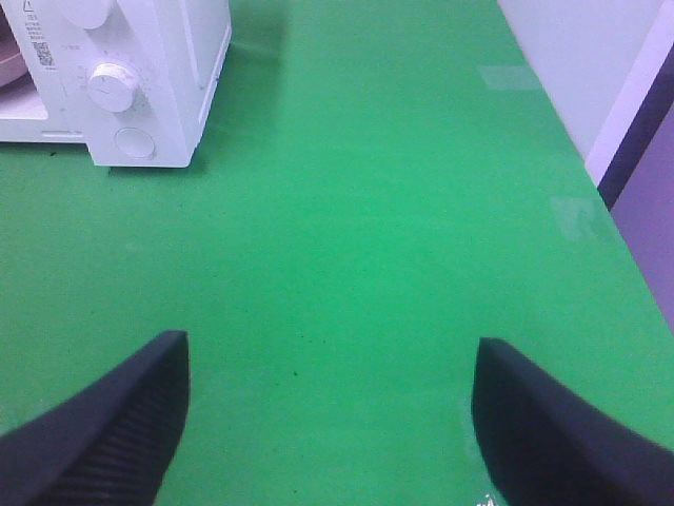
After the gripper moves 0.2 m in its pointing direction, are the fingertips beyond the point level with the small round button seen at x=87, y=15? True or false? false
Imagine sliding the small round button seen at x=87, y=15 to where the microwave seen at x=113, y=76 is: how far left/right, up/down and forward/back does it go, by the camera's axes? 0.003 m right, 0.033 m down, 0.037 m forward
